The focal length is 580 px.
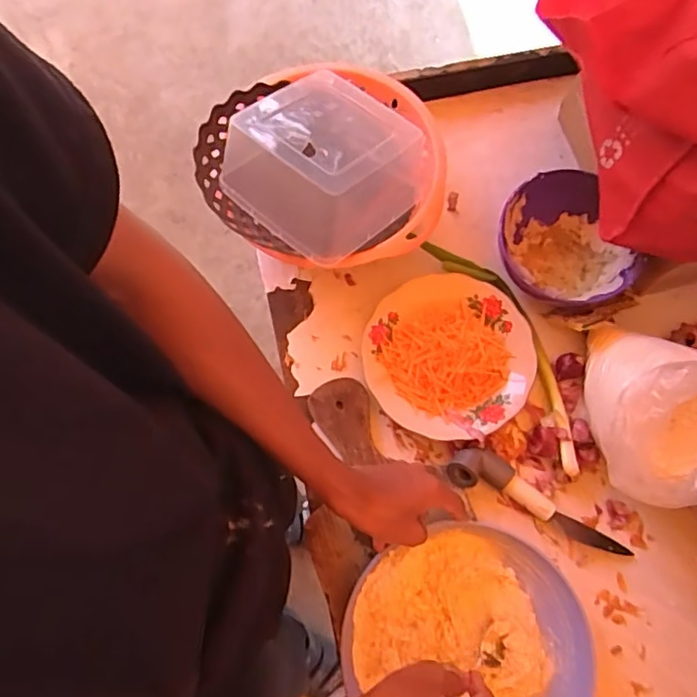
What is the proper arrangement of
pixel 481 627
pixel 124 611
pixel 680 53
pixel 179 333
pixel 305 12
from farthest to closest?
1. pixel 305 12
2. pixel 481 627
3. pixel 680 53
4. pixel 179 333
5. pixel 124 611

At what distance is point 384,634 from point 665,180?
0.48 meters

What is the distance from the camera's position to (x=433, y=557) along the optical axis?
0.57 m

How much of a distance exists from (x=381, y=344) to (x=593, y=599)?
1.093ft

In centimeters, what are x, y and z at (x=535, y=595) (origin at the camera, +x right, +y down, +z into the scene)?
(18.1, 23.9, 56.2)

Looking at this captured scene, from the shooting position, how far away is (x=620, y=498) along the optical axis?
606 mm

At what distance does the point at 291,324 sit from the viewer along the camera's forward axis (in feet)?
2.18

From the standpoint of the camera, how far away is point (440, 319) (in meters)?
0.65

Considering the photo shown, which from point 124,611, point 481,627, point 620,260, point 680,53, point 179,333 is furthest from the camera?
point 620,260

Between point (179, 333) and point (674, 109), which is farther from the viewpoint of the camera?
point (674, 109)

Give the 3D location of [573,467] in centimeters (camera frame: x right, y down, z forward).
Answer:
(22.7, 11.9, 58.4)

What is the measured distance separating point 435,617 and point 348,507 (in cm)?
17.5

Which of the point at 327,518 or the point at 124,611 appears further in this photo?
the point at 327,518

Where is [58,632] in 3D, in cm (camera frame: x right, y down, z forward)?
(-11.8, 11.5, 23.6)

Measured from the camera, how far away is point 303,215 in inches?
24.67

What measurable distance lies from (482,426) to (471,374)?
5.6cm

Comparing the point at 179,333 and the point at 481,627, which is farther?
the point at 481,627

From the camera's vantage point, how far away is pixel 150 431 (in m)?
0.28

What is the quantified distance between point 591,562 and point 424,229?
379 mm

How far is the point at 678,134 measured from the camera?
18.42 inches

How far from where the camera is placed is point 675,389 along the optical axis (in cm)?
50.2

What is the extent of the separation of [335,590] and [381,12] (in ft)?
5.54

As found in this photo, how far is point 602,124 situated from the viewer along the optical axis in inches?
21.88
